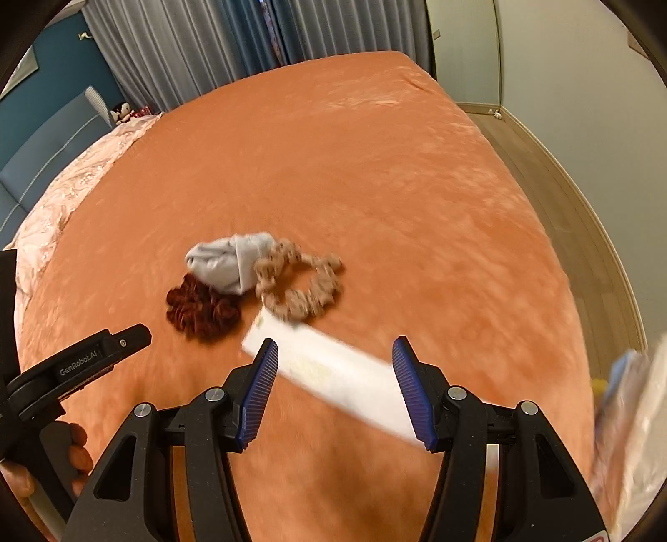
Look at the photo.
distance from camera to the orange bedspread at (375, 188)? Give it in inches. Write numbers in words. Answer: eleven inches
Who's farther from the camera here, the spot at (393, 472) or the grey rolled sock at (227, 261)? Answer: the grey rolled sock at (227, 261)
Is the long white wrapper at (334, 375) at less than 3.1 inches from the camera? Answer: no
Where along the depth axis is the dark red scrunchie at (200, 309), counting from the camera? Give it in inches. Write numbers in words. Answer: eight inches
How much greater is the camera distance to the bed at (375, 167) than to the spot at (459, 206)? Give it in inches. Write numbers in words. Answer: two inches
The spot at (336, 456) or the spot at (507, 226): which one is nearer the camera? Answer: the spot at (336, 456)
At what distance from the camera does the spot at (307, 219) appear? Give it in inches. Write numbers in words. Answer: eleven inches
